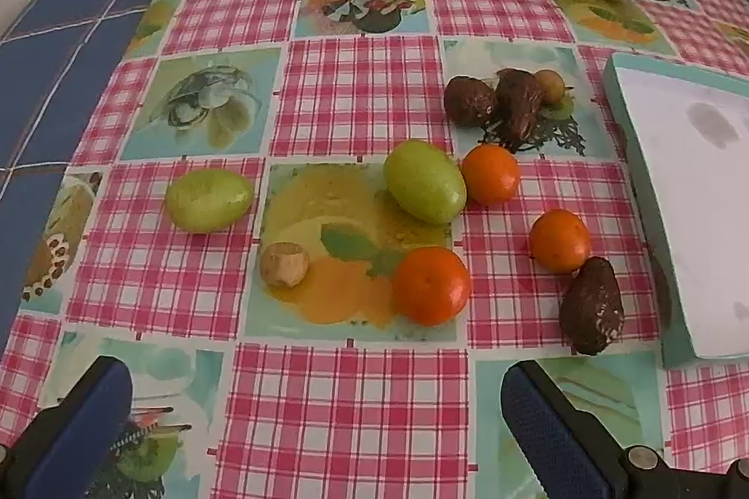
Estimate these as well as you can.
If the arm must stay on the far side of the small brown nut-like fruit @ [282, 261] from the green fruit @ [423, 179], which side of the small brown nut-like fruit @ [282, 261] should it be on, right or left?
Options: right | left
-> left
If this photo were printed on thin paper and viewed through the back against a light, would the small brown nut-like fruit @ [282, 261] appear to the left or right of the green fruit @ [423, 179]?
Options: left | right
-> right
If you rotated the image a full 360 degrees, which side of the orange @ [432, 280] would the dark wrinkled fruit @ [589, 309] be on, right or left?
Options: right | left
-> right
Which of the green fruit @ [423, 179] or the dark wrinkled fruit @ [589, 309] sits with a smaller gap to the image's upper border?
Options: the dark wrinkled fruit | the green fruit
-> the green fruit
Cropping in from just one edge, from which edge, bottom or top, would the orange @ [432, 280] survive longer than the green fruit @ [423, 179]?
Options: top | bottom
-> top
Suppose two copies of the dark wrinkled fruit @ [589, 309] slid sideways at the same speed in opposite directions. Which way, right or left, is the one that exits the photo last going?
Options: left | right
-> left
